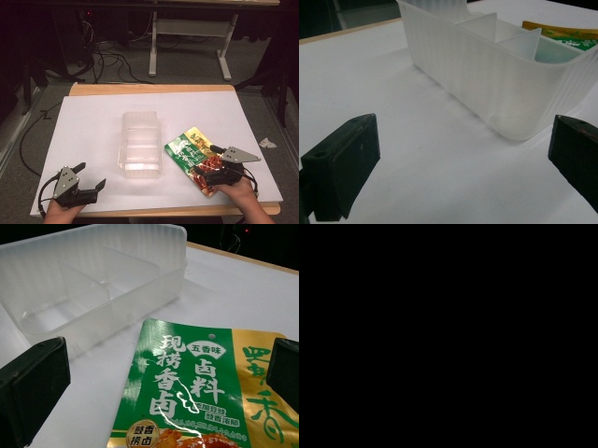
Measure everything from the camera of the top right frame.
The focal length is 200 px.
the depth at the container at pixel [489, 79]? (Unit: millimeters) 182
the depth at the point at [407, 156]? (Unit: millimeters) 193
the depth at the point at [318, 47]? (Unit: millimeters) 368
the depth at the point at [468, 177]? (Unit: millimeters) 177
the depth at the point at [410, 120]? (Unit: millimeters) 227
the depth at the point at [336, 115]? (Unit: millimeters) 234
